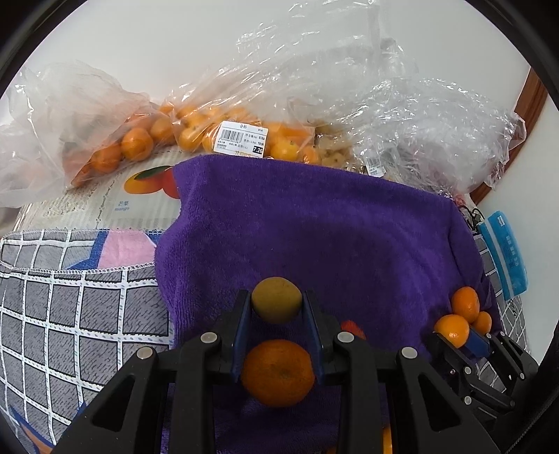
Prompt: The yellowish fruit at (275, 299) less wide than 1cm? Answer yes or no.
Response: no

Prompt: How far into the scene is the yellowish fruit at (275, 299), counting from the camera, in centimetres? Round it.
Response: around 11cm

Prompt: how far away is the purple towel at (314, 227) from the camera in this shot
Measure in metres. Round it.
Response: around 0.19m

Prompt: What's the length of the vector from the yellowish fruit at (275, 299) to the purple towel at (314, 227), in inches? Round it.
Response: around 4in

